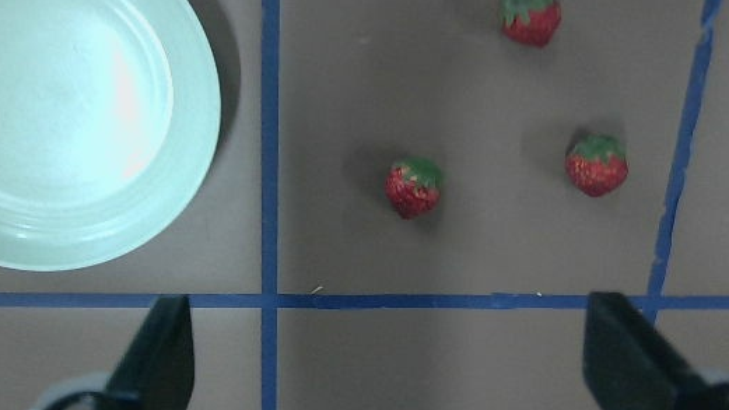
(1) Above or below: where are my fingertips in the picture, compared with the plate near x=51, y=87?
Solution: Below.
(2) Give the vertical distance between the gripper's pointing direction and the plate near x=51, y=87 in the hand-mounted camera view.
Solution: Up: 32 millimetres.
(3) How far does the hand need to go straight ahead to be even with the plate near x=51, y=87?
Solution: 202 millimetres.
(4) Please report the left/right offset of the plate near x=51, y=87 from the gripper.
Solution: Left: 172 millimetres.
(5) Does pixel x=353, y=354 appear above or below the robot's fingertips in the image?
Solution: Below.
